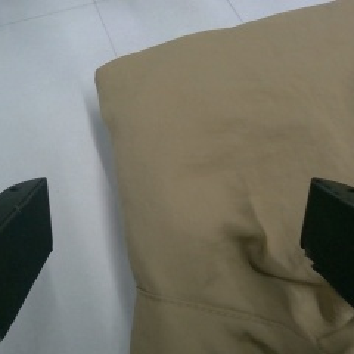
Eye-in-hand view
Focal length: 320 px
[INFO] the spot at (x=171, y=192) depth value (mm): 124
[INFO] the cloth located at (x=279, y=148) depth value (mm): 142
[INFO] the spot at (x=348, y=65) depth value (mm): 170
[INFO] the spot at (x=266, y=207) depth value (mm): 130
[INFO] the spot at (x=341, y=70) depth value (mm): 168
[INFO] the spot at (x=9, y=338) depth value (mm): 136
